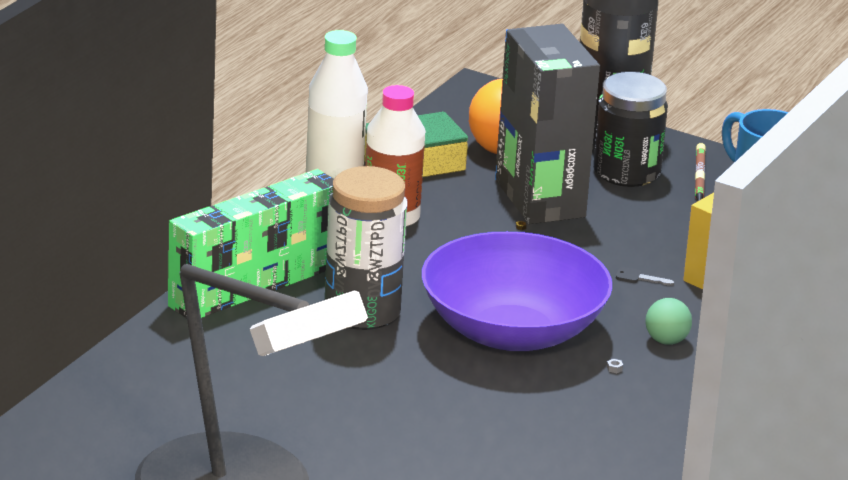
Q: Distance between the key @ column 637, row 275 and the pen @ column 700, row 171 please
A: 0.2 metres.
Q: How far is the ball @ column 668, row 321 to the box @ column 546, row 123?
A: 0.3 metres.
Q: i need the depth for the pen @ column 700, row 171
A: 3.2 metres.
